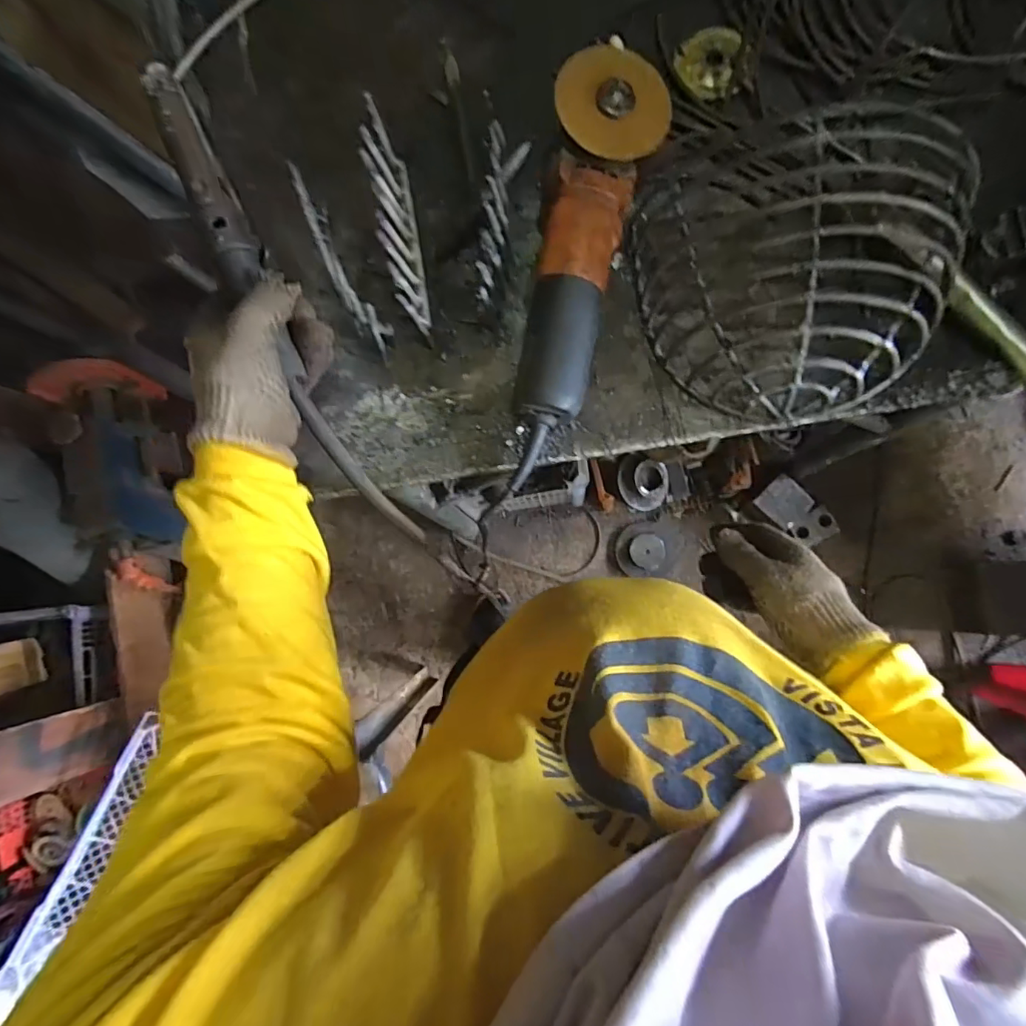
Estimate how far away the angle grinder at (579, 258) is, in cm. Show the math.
Opposite edges: (582, 49), (523, 486)
Real span ≈ 35.7 cm
Apparent span = sqrt((582 - 523)^2 + (486 - 49)^2) = 441 px
Focal length ≈ 520 px
Distance = focal length * real span / apparent span = 520 * 35.7 / 441 = 42.1 cm
